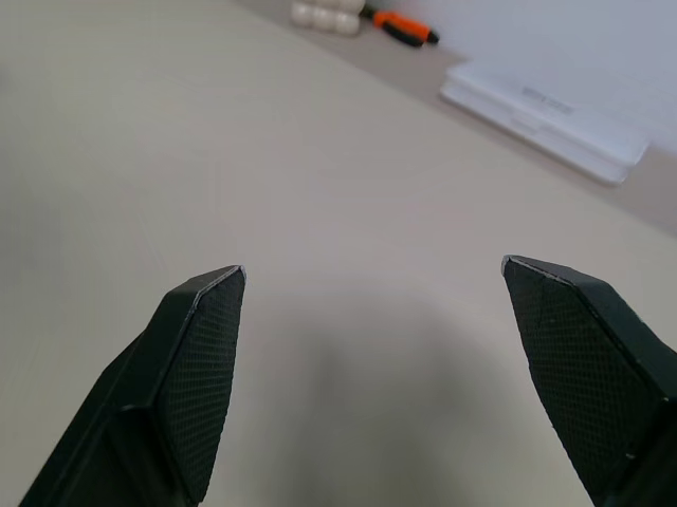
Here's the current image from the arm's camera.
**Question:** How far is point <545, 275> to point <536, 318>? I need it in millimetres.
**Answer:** approx. 9 millimetres

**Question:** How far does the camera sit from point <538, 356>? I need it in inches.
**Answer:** approx. 3.3 inches

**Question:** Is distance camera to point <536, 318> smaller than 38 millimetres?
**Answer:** no

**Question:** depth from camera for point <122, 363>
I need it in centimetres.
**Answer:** approx. 6.2 centimetres

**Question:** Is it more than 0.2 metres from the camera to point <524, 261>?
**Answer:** no

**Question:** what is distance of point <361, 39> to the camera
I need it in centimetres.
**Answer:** approx. 51.0 centimetres

